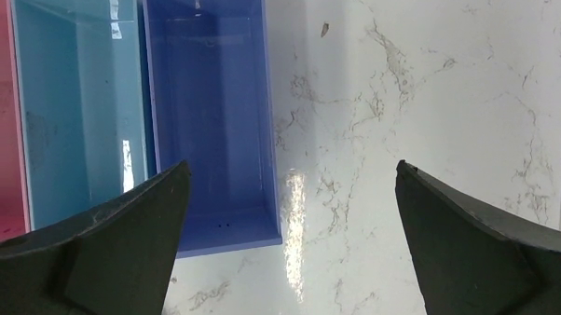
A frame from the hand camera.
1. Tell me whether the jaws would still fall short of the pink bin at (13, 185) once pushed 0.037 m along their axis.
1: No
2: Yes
2
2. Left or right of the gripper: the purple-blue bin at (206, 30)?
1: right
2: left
2
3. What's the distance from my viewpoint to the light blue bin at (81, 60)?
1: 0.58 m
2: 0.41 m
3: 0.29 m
3
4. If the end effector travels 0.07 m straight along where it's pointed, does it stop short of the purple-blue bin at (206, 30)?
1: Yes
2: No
1
